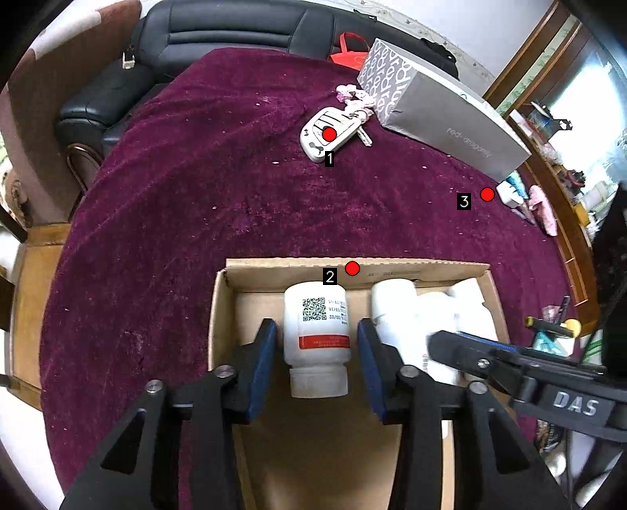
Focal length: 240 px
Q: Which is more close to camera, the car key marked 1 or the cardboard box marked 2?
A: the cardboard box
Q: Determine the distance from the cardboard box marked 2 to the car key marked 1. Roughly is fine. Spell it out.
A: fifteen centimetres
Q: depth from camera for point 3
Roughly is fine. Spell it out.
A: thirty-one centimetres
